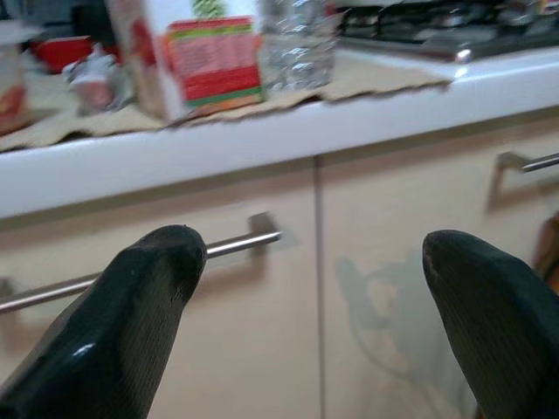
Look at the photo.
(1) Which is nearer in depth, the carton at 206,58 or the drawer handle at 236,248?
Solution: the carton
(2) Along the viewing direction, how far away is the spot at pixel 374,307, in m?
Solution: approximately 0.401 metres
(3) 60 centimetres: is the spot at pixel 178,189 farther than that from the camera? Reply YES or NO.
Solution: NO
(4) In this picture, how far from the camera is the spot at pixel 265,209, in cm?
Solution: approximately 28.1 centimetres
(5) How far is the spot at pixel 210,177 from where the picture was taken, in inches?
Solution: approximately 9.8 inches
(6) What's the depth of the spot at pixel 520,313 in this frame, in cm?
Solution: approximately 6.2 centimetres
